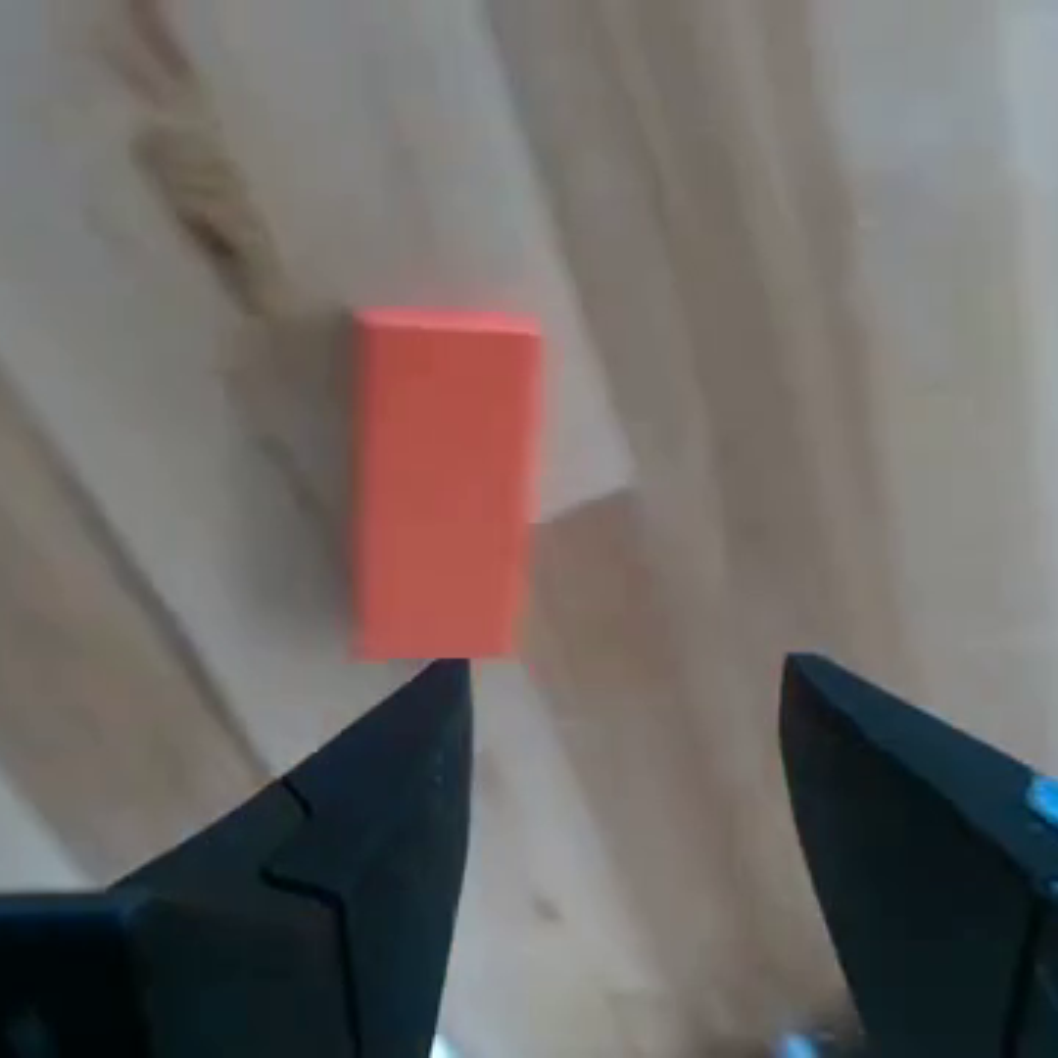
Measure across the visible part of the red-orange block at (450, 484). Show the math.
Physical size ≈ 3.0 cm
Edges: (359, 482), (532, 486)
Size in pixels = √((532 − 359)² + (486 − 482)²) = 173 px
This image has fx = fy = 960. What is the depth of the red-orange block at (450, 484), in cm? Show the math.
Distance = focal length × physical size ÷ size in pixels = 960 × 3.0 ÷ 173 = 16.6 cm
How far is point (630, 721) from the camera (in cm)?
21.2
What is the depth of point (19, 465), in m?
0.158
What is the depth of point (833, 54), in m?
0.164
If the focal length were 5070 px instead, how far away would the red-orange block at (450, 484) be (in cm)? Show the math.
Distance = focal length × physical size ÷ size in pixels = 5070 × 3.0 ÷ 173 = 87.9 cm
